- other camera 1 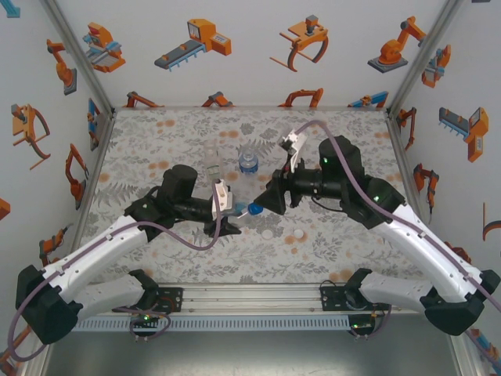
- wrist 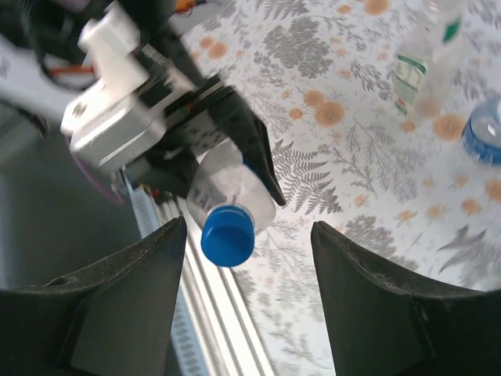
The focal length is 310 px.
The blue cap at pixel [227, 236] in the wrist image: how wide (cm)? Around 2.9 cm.
